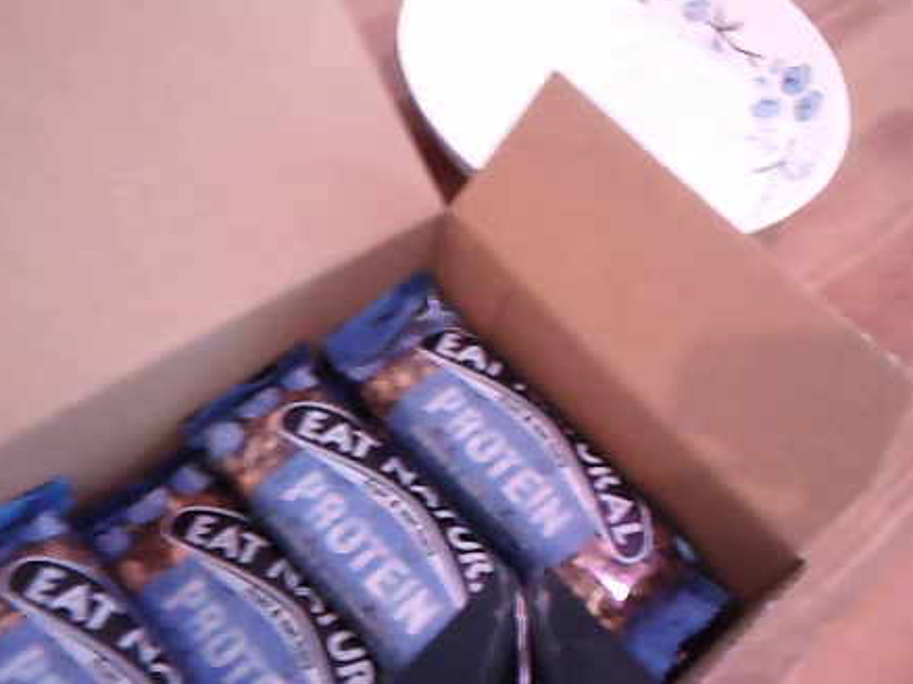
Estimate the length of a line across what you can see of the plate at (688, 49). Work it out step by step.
Actual span ≈ 19.5 cm
Edge pixels: (400, 12), (846, 110)
Span in pixels = √((846 − 400)² + (110 − 12)²) = 457 px
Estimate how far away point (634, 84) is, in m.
0.437
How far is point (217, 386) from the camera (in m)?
0.264
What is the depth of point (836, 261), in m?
0.413
